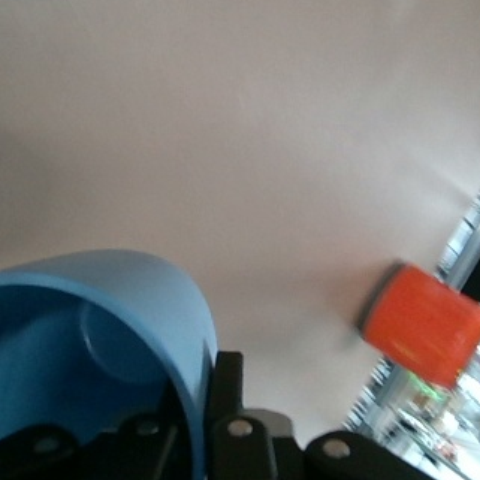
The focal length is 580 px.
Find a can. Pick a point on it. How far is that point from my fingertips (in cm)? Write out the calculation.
Where the fingertips would meet: pixel (207, 406), depth ≈ 16.4 cm
Can: pixel (428, 323), depth ≈ 105.0 cm
Ahead = object depth - fingertip depth = 105.0 - 16.4 = 88.6 cm
Right of the fingertips ≈ 34.5 cm
Down from the fingertips ≈ 18.5 cm
Total distance = √(ahead² + right² + down²) = √(88.6² + 34.5² + 18.5²) = 96.9 cm
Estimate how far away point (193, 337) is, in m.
0.15
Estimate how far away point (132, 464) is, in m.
0.10
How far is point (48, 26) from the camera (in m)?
0.28
